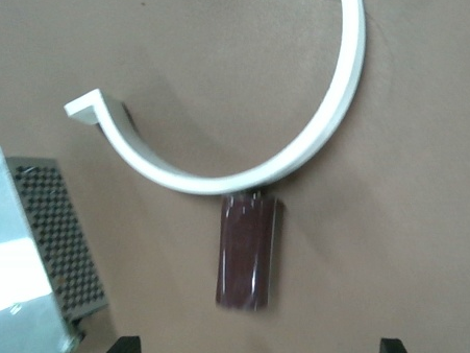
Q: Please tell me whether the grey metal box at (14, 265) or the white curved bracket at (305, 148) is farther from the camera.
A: The grey metal box, it's more distant.
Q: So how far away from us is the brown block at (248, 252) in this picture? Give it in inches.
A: The depth is 8.6in.
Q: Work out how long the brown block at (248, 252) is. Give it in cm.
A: 6.2cm end to end.
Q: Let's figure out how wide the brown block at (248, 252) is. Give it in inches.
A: Probably around 1.1in.
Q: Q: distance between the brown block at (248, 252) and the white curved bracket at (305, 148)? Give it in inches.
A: Straight line: 2.5in.
